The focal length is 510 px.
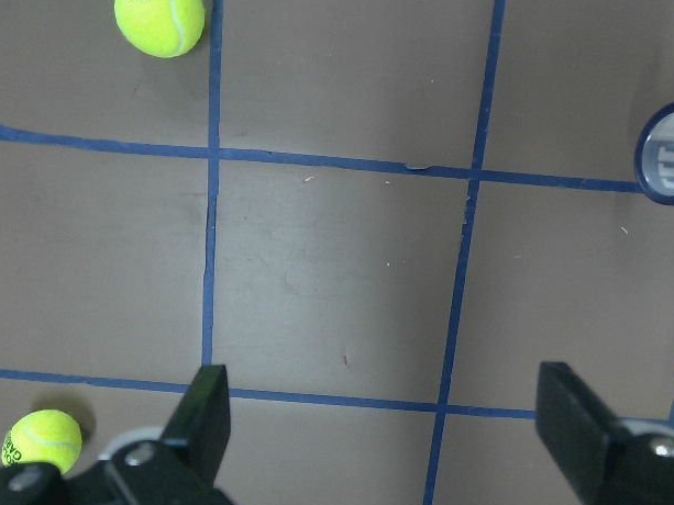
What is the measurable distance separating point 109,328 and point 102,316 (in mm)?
14

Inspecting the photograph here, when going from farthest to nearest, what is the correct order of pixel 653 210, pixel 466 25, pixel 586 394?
pixel 653 210 > pixel 466 25 > pixel 586 394

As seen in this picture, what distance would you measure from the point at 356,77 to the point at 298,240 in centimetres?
15.8

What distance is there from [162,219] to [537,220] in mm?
352

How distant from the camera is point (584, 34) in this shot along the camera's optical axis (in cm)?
44.7

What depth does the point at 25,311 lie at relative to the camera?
1.635 ft

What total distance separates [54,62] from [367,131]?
0.938 ft

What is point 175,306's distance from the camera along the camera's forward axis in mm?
497

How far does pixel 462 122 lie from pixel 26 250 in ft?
1.40

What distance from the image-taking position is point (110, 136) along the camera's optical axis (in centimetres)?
46.6

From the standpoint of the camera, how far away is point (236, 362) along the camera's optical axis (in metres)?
0.51

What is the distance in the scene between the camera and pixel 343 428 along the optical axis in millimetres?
523

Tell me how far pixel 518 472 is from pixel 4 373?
53.4 cm

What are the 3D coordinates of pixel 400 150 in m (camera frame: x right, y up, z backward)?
(0.058, 0.093, -0.466)

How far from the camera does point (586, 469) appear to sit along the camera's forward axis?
112 millimetres

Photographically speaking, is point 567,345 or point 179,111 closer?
point 179,111

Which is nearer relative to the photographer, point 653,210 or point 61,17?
point 61,17

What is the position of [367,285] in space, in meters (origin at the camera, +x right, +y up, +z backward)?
(0.030, -0.032, -0.492)

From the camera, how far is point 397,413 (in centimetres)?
51.9

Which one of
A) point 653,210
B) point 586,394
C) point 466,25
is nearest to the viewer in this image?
point 586,394

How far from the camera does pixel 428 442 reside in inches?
20.66

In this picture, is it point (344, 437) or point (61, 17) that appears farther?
point (344, 437)

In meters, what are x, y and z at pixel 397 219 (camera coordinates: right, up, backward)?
(0.057, 0.032, -0.479)
